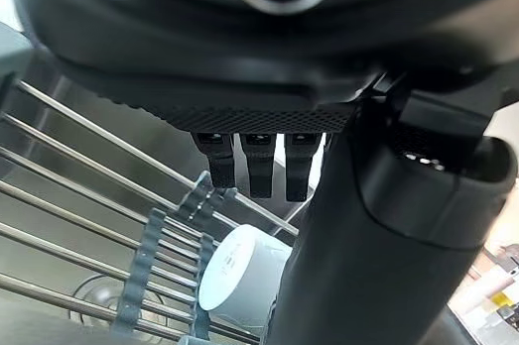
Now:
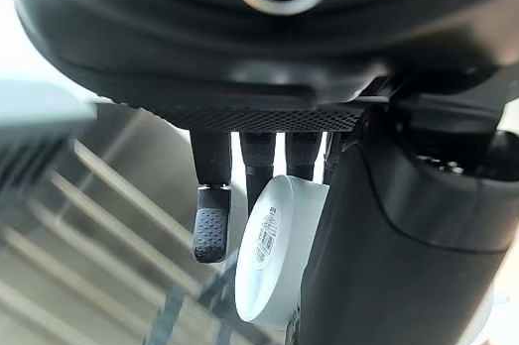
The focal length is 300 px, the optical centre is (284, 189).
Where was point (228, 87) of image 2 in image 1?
on the gripper
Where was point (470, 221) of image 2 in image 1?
on the gripper
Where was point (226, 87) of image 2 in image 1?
on the gripper
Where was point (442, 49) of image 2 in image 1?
on the gripper
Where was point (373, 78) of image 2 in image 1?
on the gripper
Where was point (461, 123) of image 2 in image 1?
on the gripper
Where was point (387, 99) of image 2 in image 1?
on the gripper
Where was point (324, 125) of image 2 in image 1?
on the gripper
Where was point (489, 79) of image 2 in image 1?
on the gripper
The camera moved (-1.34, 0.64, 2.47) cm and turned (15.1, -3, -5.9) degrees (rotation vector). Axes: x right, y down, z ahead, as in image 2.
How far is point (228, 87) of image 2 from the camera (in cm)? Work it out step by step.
Same point in image 1: it moves with the camera, so can't triangulate
Depth by eye ≈ 5.5 cm
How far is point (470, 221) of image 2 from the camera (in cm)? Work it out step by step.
Same point in image 1: it moves with the camera, so can't triangulate
Depth by eye ≈ 5.0 cm
